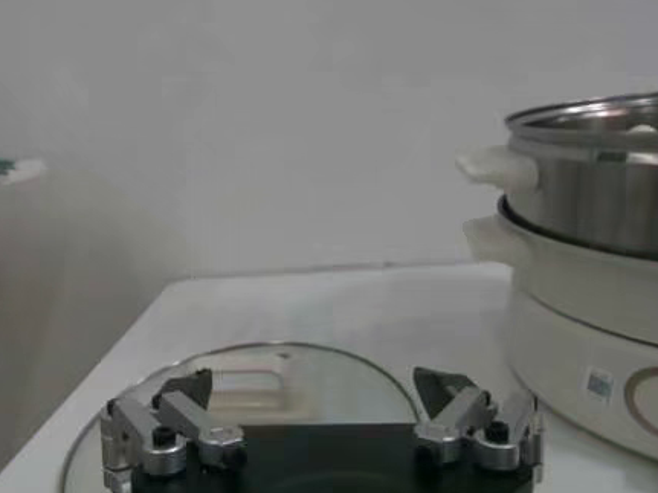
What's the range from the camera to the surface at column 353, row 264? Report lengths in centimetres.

74.2cm.

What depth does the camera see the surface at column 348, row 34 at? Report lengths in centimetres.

64.4cm.

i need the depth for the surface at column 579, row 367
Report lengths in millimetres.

357mm.

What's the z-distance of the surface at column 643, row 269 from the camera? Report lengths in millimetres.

303mm.

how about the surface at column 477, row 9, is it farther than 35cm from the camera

Yes.

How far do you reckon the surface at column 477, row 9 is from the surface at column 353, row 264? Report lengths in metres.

0.363m.

